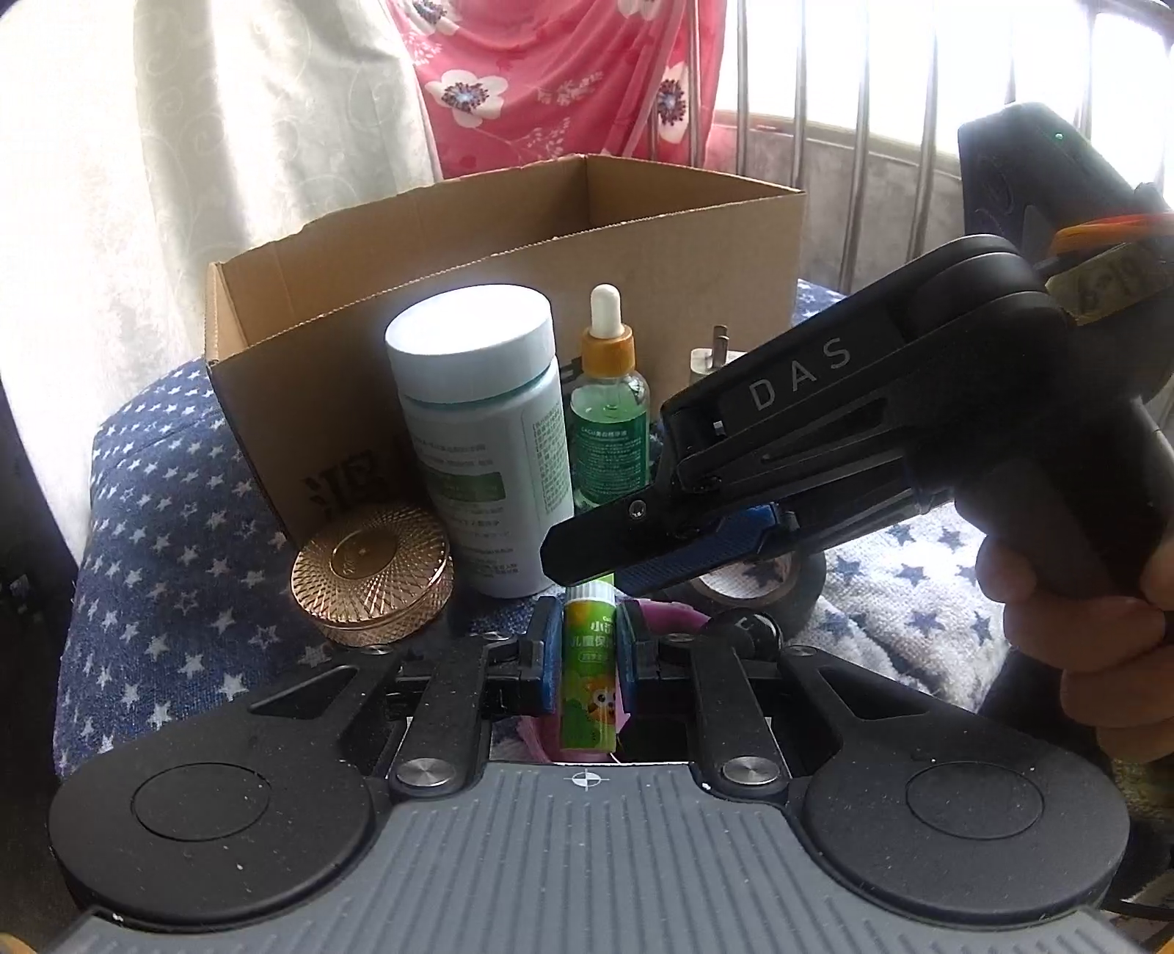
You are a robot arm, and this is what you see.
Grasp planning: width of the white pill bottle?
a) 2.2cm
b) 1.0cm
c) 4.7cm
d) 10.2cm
c) 4.7cm
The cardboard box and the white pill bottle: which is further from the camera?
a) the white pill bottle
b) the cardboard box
b) the cardboard box
